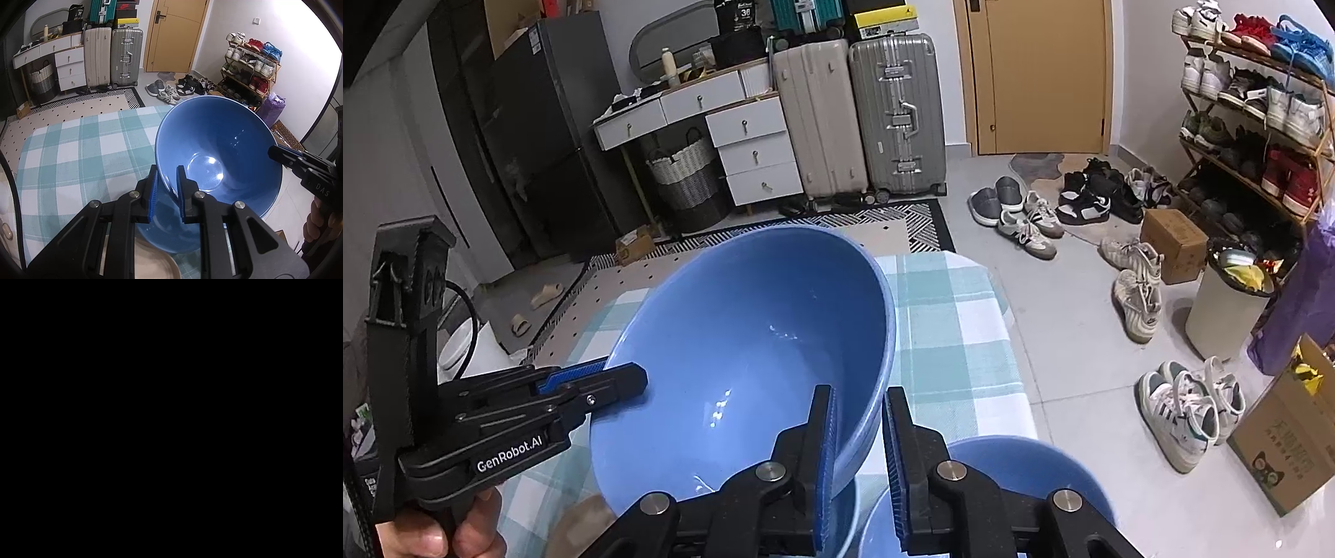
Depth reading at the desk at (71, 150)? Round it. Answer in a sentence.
The camera is separated from the desk at (71, 150) by 38 centimetres.
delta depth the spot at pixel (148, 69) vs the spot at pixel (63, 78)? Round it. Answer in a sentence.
Subtracting the depth of the spot at pixel (63, 78) from that of the spot at pixel (148, 69) gives 114 centimetres.
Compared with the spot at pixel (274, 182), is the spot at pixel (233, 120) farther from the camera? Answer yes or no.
yes
